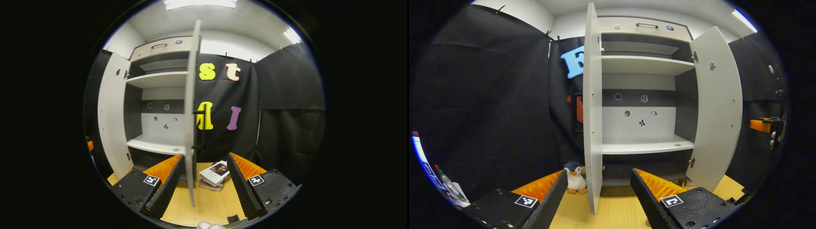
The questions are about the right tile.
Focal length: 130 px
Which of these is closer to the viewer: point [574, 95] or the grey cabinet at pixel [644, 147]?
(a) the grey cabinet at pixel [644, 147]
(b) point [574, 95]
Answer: (a) the grey cabinet at pixel [644, 147]
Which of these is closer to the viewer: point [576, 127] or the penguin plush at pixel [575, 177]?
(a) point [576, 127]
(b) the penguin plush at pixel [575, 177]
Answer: (b) the penguin plush at pixel [575, 177]
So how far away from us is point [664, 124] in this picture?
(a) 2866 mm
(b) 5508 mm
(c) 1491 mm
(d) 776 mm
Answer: (d) 776 mm
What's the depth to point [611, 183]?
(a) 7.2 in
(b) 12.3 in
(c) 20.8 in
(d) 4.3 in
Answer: (c) 20.8 in
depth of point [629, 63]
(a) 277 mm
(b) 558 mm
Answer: (b) 558 mm
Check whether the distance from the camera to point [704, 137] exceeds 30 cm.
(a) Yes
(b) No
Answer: (a) Yes
